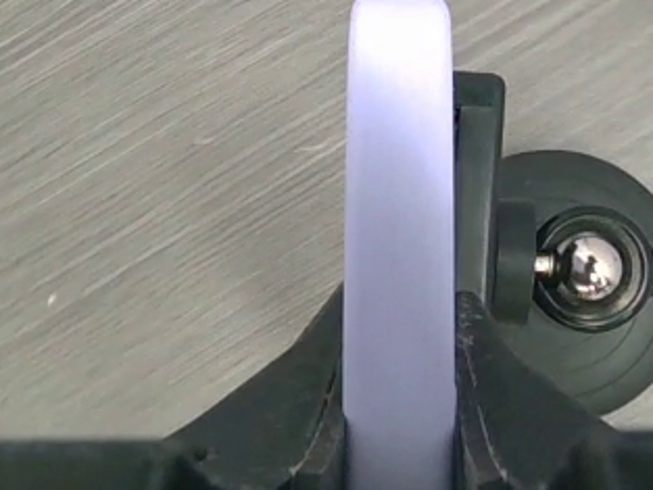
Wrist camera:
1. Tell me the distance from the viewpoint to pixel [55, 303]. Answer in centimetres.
37.4 cm
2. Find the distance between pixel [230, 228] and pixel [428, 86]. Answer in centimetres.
27.7 cm
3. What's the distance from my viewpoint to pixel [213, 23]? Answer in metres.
0.376 m
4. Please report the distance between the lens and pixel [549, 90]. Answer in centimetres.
36.0 cm
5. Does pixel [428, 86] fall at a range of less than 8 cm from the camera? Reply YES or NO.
NO
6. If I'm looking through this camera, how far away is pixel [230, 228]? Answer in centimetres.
36.9 cm
